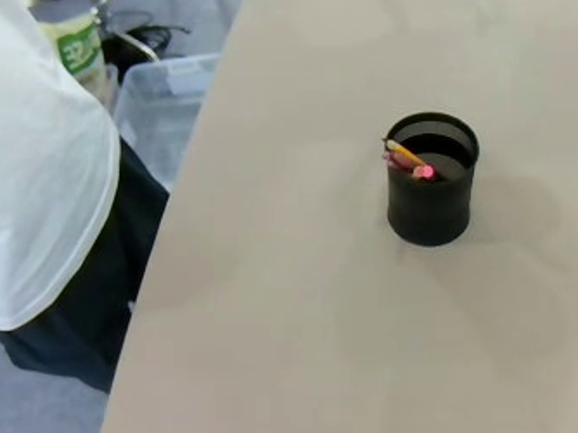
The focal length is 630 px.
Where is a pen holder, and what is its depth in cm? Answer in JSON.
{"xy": [428, 210], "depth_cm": 55.0}
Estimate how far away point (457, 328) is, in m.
0.558
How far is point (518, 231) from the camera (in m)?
0.600
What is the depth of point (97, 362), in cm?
88.3
